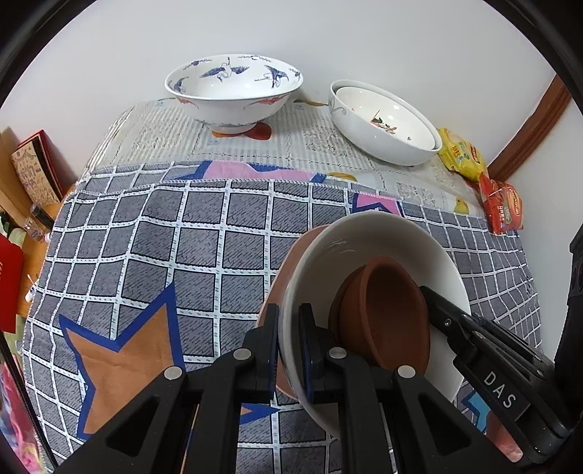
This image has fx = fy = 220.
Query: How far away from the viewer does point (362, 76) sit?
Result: around 298 mm
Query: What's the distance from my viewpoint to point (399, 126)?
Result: around 329 mm
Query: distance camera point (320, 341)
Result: around 84 mm
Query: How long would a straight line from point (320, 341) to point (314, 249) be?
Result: around 39 mm
